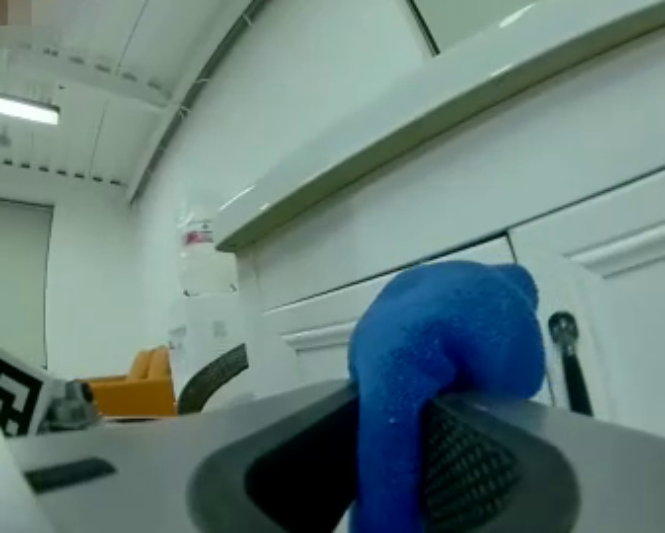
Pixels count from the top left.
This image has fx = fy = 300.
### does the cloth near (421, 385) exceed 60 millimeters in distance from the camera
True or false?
True

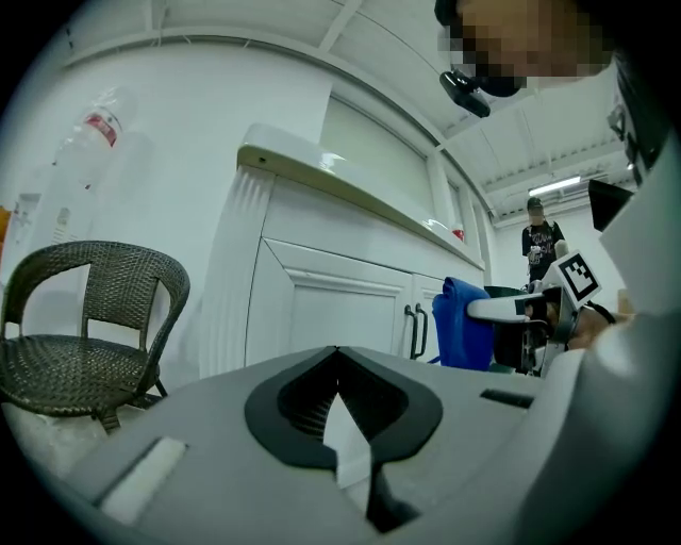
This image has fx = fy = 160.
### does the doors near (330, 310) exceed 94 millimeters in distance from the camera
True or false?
True

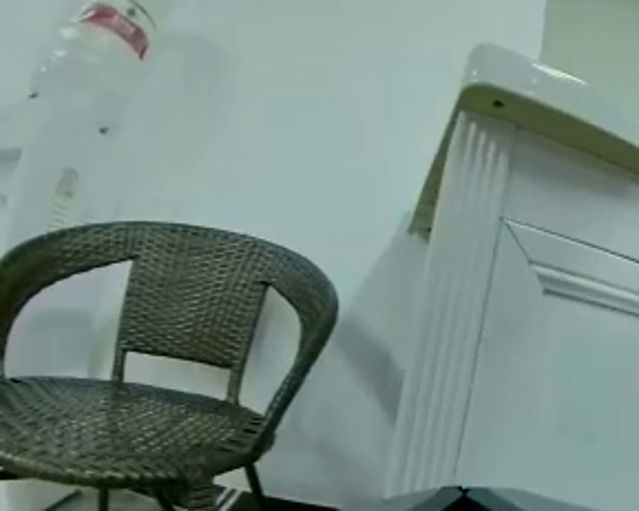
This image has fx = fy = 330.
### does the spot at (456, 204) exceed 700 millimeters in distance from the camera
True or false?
False

